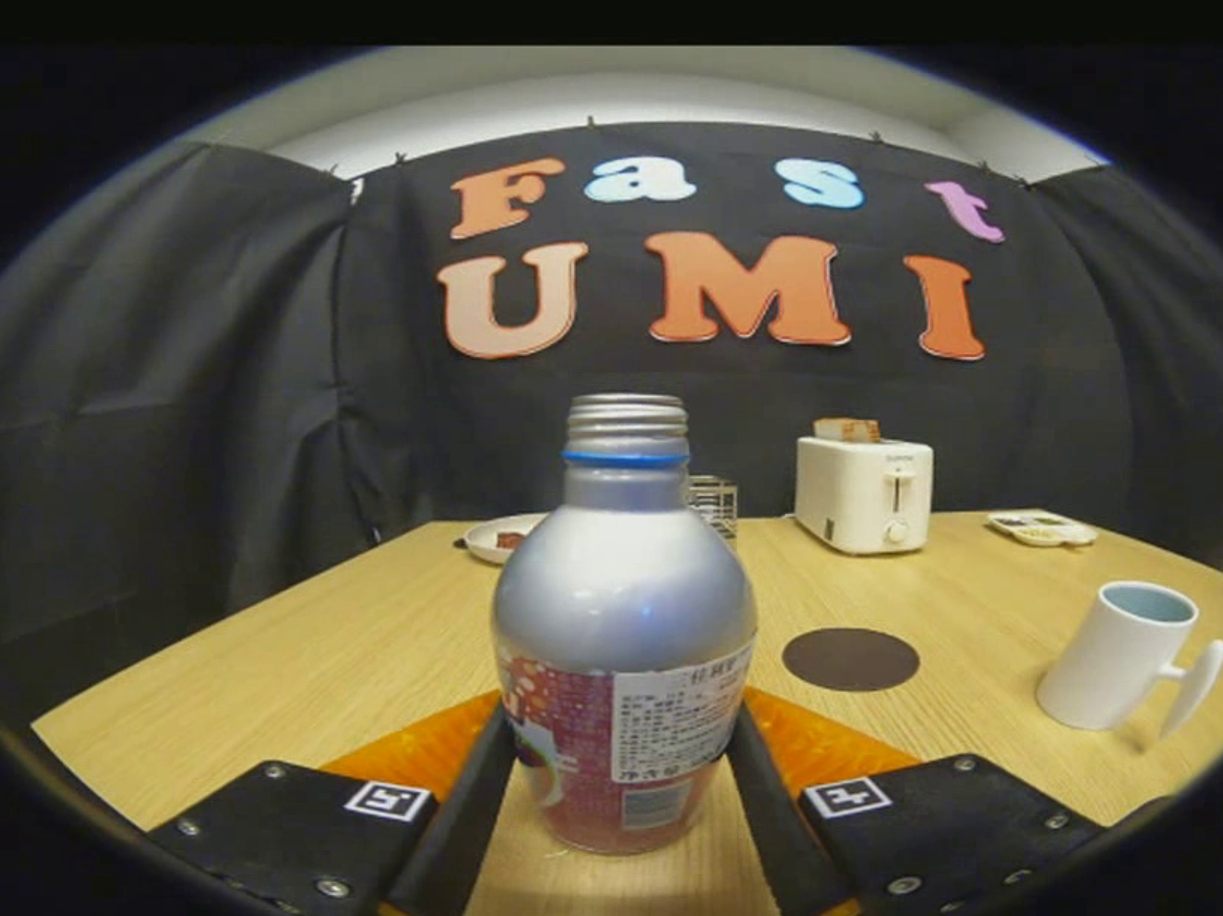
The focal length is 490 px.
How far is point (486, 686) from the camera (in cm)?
29.9
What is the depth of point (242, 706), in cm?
24.3
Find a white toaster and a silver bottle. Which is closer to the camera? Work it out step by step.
White toaster: pixel (863, 492), depth ≈ 52.4 cm
Silver bottle: pixel (624, 623), depth ≈ 9.7 cm
Compare the depths: 9.7 < 52.4
Closer: silver bottle
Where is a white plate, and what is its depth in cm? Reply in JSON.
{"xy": [501, 537], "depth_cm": 65.4}
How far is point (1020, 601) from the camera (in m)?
0.34
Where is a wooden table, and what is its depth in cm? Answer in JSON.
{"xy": [340, 668], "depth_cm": 31.4}
